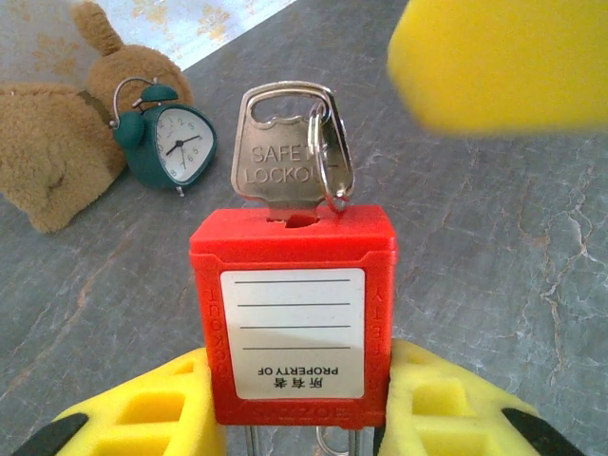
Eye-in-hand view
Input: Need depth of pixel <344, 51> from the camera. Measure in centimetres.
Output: The camera is 50.4 centimetres from pixel <344, 51>.
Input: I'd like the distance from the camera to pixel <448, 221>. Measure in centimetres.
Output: Approximately 30.9 centimetres.
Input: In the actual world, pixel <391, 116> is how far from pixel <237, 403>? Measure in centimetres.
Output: About 37.8 centimetres, straight-line.
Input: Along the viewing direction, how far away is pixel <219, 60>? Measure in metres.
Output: Roughly 0.571 metres from the viewpoint.
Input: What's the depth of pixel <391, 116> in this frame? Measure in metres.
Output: Depth: 0.403 metres.
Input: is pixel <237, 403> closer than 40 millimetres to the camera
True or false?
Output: false
